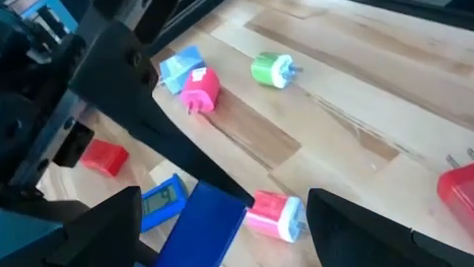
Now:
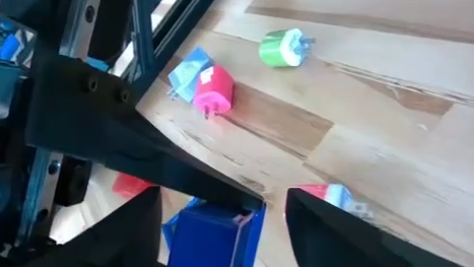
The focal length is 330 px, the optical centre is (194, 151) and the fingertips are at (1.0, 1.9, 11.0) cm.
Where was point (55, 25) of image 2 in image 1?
out of view
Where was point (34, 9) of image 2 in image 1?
out of view
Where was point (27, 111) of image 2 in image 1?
[75, 63]
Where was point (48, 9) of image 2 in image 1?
out of view
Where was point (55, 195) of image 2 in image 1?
[58, 150]
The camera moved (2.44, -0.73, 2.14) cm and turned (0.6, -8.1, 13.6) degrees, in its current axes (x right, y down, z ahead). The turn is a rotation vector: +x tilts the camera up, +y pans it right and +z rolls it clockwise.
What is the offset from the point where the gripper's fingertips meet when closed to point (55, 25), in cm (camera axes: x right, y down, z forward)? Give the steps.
In image 1: out of view, so can't triangulate
Depth by eye ~ 11.8 cm
Right of the camera = (x - centre x) * depth / focal length = (55 - 194) * 11.8 / 330 = -5.0 cm
Down from the camera = (y - centre y) * depth / focal length = (25 - 151) * 11.8 / 330 = -4.5 cm
From the fingertips = (right, down, depth) - fingertips = (-5.0, -4.5, 11.8) - (1.0, 1.9, 11.0) = (-6.0, -6.4, 0.8) cm
Between the fingers? no
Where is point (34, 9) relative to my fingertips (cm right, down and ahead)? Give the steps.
In image 1: out of view, so can't triangulate
Depth by eye ~ 10.2 cm
Right of the camera = (x - centre x) * depth / focal length = (34 - 194) * 10.2 / 330 = -4.9 cm
Down from the camera = (y - centre y) * depth / focal length = (9 - 151) * 10.2 / 330 = -4.4 cm
From the fingertips = (right, down, depth) - fingertips = (-4.9, -4.4, 10.2) - (1.0, 1.9, 11.0) = (-5.9, -6.3, -0.8) cm
Between the fingers? no
